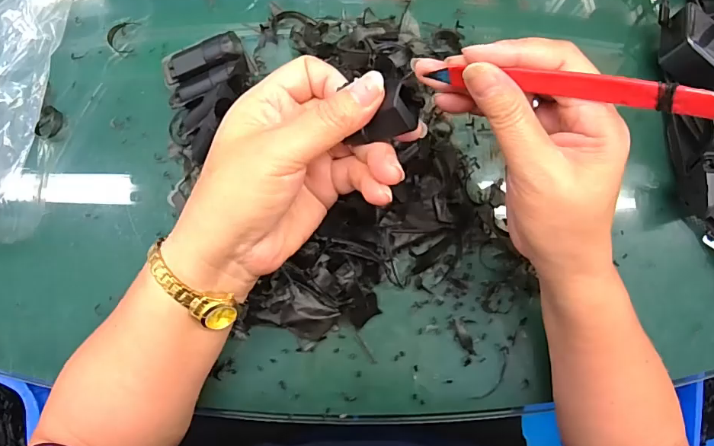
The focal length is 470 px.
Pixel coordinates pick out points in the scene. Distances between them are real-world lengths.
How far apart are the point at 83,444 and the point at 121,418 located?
42mm

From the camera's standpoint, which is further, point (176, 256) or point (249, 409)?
point (249, 409)

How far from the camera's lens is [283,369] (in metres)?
0.323

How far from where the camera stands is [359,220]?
1.043 ft

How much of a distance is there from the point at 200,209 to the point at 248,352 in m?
0.145

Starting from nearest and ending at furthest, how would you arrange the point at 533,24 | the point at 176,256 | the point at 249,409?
the point at 176,256 → the point at 249,409 → the point at 533,24

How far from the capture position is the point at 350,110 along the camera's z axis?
21.5 cm

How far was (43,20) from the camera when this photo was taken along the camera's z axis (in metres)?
0.302

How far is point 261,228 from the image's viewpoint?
220 millimetres

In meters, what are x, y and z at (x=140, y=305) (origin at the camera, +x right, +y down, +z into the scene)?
(-0.116, 0.047, 0.233)

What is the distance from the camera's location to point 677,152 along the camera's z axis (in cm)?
33.9

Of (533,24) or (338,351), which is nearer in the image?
(338,351)

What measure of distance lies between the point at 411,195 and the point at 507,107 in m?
0.130

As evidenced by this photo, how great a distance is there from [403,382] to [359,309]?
0.216 ft

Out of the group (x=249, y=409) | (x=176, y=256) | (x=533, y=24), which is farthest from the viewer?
(x=533, y=24)

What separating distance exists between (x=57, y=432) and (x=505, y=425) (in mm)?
467

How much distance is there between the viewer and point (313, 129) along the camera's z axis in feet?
0.690

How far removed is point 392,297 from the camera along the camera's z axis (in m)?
0.330

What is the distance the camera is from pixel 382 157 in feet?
0.708

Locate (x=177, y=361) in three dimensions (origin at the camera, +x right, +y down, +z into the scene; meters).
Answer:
(-0.100, 0.081, 0.245)

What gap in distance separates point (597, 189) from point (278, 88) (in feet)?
0.546

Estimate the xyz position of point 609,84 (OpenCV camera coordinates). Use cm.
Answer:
(11.5, -5.9, 18.3)
